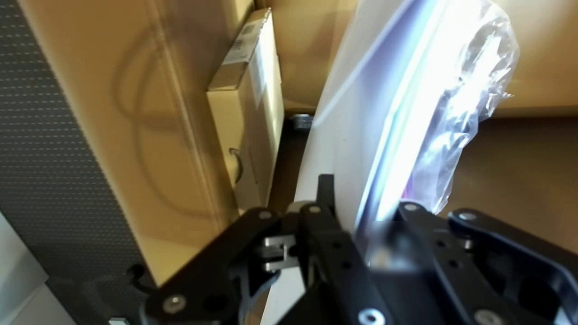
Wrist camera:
The 3D distance between the surface at (19, 225) and the surface at (323, 23) comes to 1645mm.
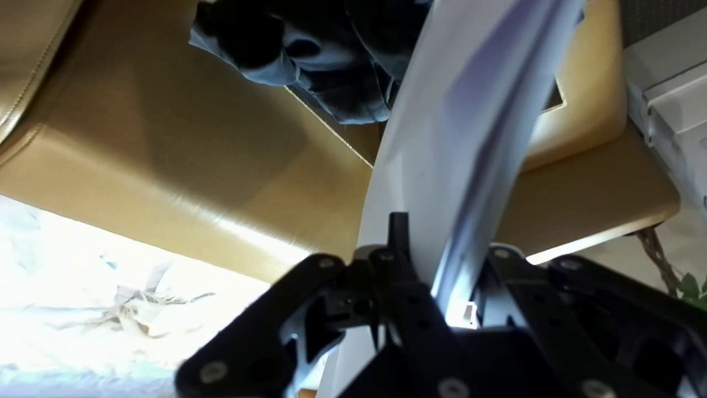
The 3D distance between the surface at (630, 43) and the surface at (258, 114) comes to 1354mm.
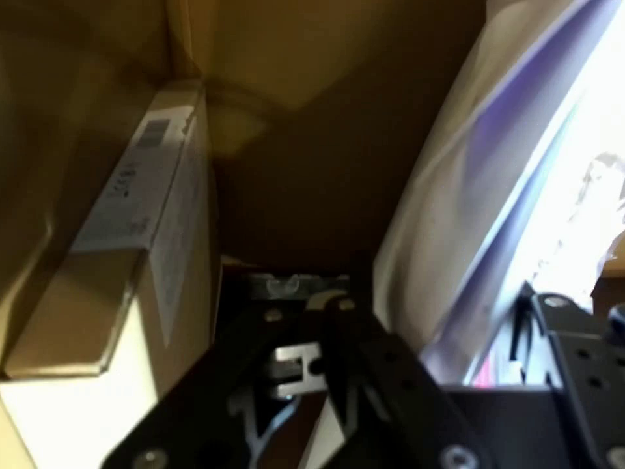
The 3D distance between the surface at (103, 369) and the surface at (487, 412) comes to 94mm.
